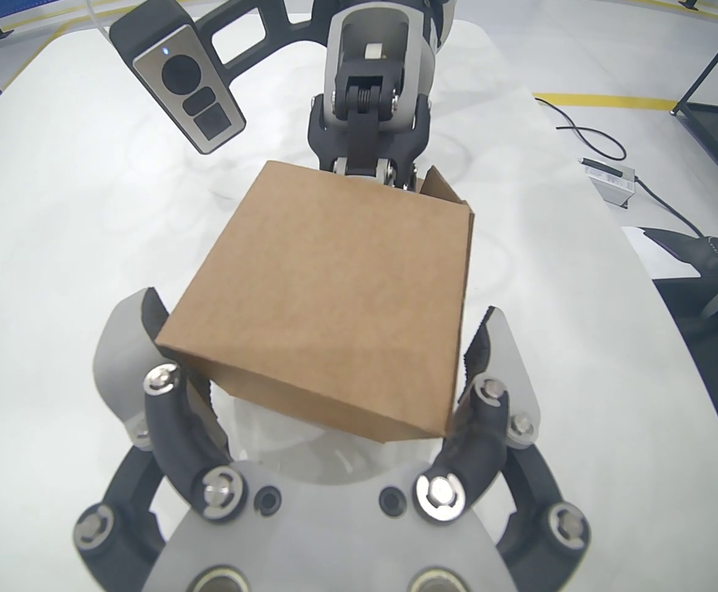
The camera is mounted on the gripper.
(1) Is the power brick at pixel (609, 182) located more distant from the camera compared to the carton at pixel (328, 298)? Answer yes or no.
Solution: yes
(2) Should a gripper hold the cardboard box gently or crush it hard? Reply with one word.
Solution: Gently
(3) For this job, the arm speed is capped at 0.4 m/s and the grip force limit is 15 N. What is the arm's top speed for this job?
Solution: The arm's speed is capped at 0.4 m/s.
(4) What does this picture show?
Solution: A robot gripper's jaws are on either side of a brown cardboard box on a white table, with another robot arm at the far side of the box.
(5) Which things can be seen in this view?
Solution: A cardboard box, two robot grippers, a camera on a bracket, a white table, some cable and a yellow floor line.
